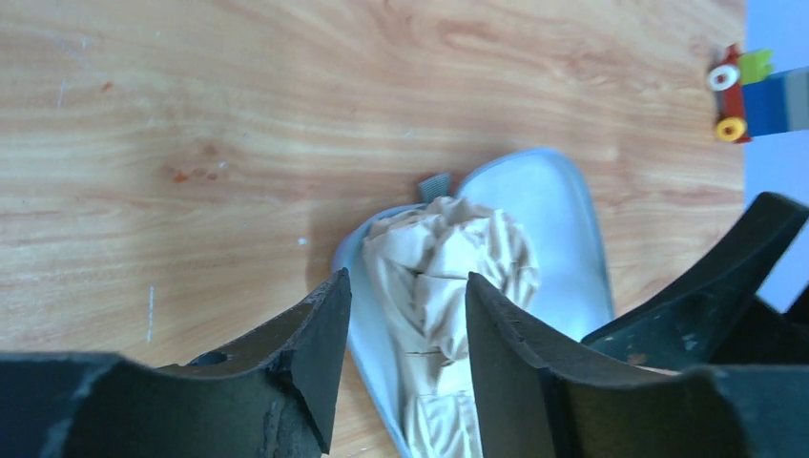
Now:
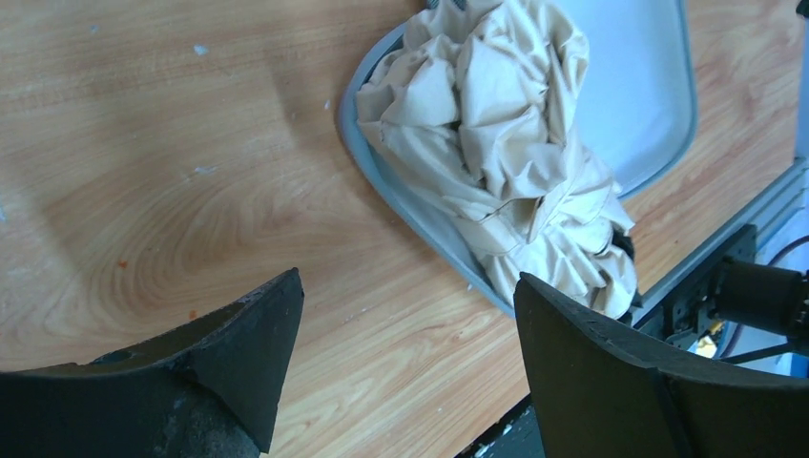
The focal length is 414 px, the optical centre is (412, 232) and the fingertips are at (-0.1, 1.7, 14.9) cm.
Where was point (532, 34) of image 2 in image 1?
[504, 250]
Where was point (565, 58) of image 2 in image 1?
[519, 277]
